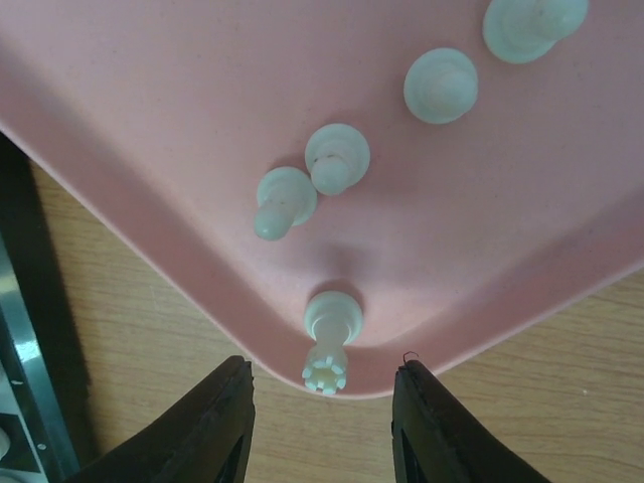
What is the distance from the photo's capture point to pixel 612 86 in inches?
3.40

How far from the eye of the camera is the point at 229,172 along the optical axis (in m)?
0.105

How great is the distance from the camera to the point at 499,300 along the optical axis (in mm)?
108

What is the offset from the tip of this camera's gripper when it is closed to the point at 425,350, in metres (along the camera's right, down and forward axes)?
(0.029, -0.002, 0.020)

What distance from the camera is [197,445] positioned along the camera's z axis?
61 mm

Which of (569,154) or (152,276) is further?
(152,276)

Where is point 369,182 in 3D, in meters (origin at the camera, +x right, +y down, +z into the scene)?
(0.012, -0.015, 0.102)

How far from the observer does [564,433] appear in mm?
133

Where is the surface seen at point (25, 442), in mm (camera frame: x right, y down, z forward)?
(-109, 74, 143)

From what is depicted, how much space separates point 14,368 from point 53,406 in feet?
0.062

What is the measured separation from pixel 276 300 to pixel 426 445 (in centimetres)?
6.2

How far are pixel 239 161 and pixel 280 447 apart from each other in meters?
0.113

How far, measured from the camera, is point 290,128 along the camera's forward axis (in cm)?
9.8

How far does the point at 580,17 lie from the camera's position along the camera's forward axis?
63mm

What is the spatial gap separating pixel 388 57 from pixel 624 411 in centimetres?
13.2

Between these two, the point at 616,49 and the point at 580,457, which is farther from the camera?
the point at 580,457

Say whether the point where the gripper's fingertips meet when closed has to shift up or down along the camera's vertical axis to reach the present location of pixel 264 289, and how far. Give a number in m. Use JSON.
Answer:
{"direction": "up", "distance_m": 0.019}

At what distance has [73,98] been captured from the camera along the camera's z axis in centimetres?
10.1

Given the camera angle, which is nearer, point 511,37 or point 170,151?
point 511,37

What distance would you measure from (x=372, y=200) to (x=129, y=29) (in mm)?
72

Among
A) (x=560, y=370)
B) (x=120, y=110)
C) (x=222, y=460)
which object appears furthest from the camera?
(x=560, y=370)

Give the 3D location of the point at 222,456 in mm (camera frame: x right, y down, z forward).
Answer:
(-20, 42, 77)

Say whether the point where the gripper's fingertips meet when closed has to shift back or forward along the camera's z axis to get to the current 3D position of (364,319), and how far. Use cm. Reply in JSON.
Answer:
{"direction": "forward", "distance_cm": 2.5}

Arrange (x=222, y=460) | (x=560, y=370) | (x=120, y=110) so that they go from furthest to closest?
(x=560, y=370) → (x=120, y=110) → (x=222, y=460)

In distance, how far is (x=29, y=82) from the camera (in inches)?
3.87

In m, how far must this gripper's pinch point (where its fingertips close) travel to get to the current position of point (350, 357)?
0.030

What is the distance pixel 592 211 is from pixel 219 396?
98mm
